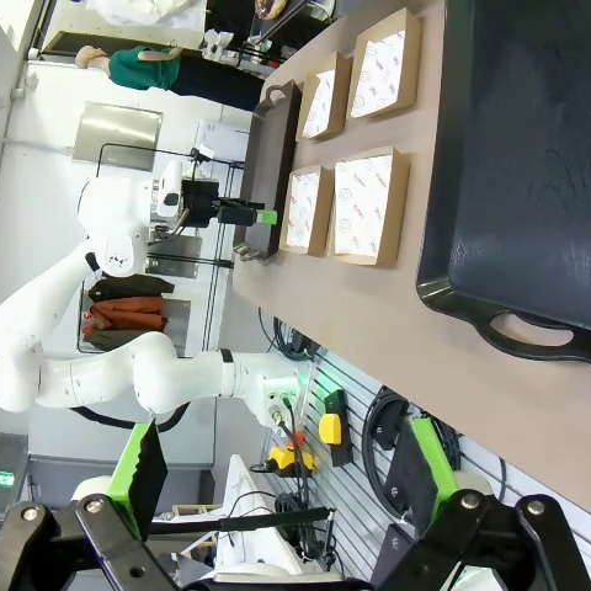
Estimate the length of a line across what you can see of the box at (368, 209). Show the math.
Real span ≈ 14.9 cm
Edges: (363, 263), (374, 150)
Span in the image = √((374 - 363)² + (263 - 150)²) = 114 px
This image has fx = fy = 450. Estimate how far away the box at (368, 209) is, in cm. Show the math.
Depth = focal length × real span / span in the image = 450 × 14.9 / 114 = 58.8 cm
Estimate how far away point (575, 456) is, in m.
0.270
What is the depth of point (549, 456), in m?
0.293
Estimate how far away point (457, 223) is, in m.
0.419
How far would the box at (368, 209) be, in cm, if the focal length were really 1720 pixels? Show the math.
Depth = focal length × real span / span in the image = 1720 × 14.9 / 114 = 224.8 cm
